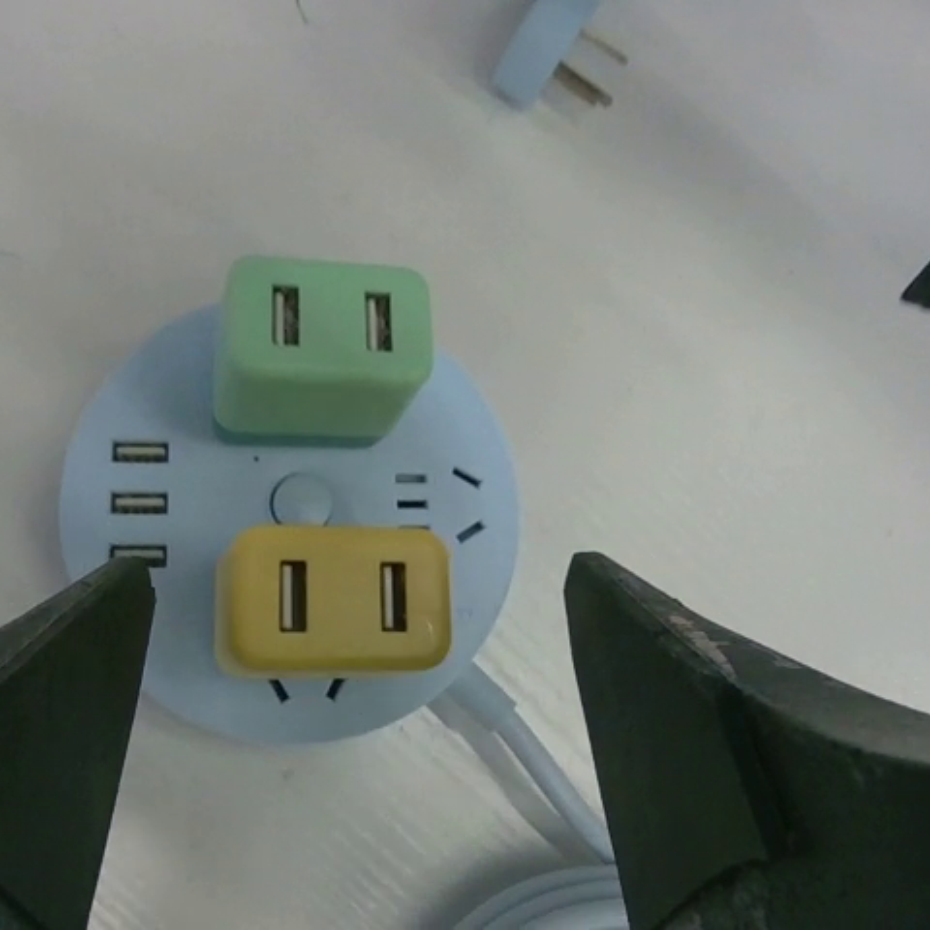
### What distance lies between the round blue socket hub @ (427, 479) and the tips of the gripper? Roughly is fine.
2 inches

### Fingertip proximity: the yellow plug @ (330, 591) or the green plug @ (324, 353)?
the yellow plug

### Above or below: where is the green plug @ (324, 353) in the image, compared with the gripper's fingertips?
above

